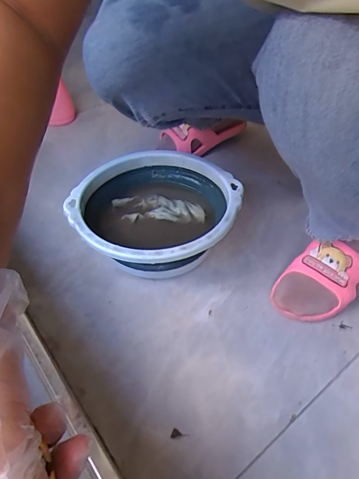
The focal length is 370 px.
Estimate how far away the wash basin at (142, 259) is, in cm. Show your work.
Edge pixels: (63, 207), (241, 207)
Real size: about 26.8 cm
Size in the image = 241 - 63 = 178 px
Depth = focal length * real size / size in the image = 370 * 26.8 / 178 = 55.7 cm
